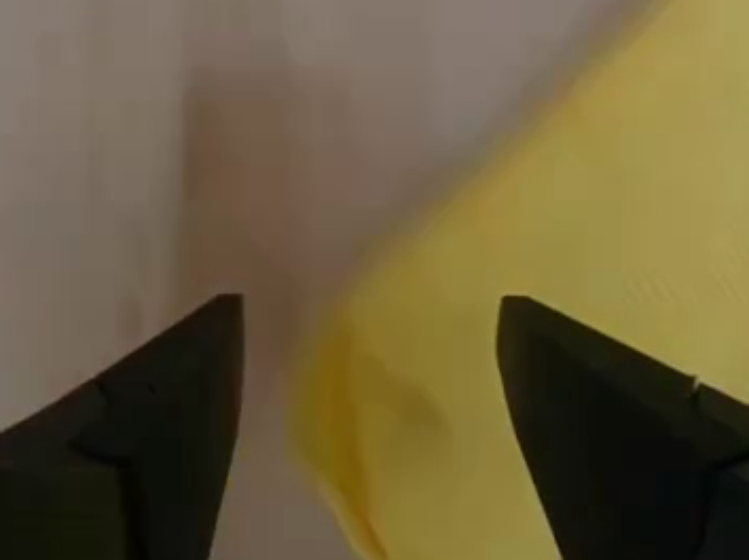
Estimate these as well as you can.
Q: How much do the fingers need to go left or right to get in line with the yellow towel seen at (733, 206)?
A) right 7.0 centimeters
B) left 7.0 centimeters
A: A
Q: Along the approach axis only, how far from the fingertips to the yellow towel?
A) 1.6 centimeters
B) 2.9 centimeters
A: B
